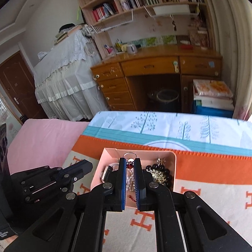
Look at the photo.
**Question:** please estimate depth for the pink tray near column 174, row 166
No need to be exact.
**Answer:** 216 millimeters

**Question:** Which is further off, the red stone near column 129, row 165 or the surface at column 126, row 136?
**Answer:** the surface at column 126, row 136

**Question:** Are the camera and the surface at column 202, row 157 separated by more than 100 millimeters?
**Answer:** yes

